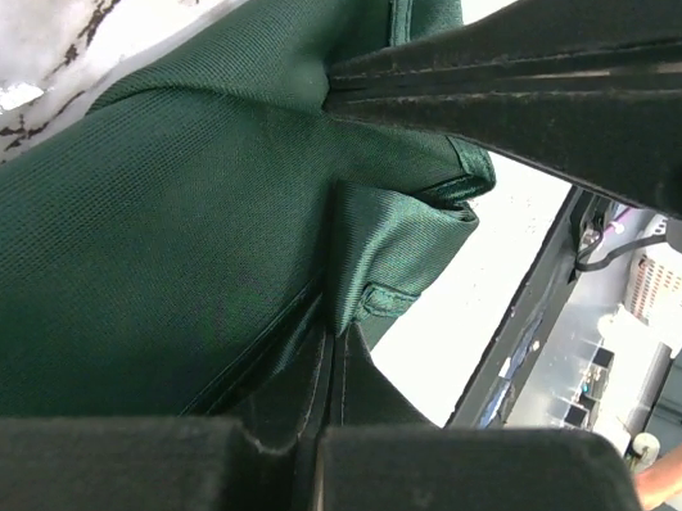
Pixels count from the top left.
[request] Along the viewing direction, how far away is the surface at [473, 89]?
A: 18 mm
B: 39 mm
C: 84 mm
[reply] C
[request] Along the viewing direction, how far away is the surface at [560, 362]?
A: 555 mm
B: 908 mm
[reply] A
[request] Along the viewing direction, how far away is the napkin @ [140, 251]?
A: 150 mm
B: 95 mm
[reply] B
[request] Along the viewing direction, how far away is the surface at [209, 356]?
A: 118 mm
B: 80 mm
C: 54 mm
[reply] A
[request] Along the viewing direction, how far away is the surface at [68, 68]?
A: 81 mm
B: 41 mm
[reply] A
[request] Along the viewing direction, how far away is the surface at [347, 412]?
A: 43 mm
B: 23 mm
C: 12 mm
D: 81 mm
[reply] D
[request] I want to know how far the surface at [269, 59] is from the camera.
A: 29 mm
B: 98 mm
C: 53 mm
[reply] B
